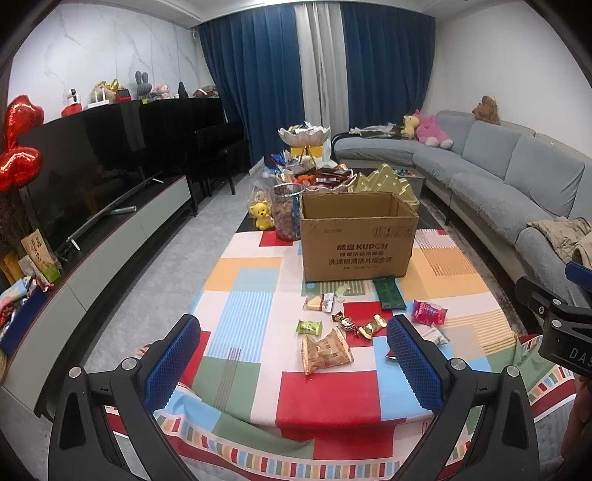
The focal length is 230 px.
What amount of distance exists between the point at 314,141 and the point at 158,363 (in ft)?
2.62

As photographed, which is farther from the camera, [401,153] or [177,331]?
[401,153]

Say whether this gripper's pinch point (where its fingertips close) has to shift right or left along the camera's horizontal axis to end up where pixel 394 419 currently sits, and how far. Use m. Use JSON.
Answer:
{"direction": "right", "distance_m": 0.144}

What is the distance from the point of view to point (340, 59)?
1.97 m

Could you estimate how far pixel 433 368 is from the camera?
0.06 metres

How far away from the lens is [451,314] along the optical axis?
1.211 feet

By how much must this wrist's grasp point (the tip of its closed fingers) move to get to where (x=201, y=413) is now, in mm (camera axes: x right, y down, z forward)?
(-128, 192, 108)

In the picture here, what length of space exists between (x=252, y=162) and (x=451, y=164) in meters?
2.28

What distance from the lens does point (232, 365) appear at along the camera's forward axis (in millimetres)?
341

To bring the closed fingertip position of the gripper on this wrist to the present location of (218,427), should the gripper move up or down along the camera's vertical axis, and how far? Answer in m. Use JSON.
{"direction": "down", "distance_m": 0.212}

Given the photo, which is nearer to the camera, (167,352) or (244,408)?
(167,352)

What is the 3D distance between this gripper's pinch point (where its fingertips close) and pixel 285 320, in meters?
0.30

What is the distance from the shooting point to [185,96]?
170.2cm

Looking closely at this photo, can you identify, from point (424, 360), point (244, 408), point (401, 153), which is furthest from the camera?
point (401, 153)

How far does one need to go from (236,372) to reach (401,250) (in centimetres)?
38.5

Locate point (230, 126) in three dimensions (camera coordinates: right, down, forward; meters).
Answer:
(-0.695, -1.384, 2.187)

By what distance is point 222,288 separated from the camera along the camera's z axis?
19.79 inches

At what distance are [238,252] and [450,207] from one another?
1471mm

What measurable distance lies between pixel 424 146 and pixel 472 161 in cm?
54.2

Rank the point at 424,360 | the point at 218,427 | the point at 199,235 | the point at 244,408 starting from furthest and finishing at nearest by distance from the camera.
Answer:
the point at 199,235, the point at 244,408, the point at 218,427, the point at 424,360

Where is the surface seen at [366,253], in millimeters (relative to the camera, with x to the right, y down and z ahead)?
(144, 4, 435)

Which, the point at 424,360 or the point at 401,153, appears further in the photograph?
the point at 401,153

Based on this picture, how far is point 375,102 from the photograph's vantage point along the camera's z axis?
2242 millimetres

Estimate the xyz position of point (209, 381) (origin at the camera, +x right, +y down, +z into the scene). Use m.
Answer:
(-0.139, 0.216, 0.314)

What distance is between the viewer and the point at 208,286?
1.682 ft

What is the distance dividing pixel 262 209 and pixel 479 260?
4.200 ft

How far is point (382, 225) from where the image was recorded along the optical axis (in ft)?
1.30
